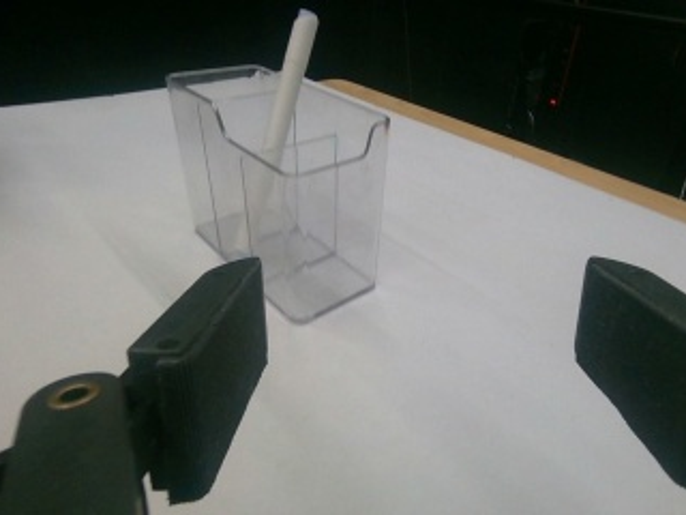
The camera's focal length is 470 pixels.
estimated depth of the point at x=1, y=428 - 19.6 cm
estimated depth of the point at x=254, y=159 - 22.1 cm
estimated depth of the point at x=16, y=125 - 48.0 cm
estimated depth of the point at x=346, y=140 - 25.8 cm
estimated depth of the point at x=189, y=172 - 29.6 cm
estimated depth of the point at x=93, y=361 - 22.6 cm
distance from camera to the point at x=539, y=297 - 28.0 cm
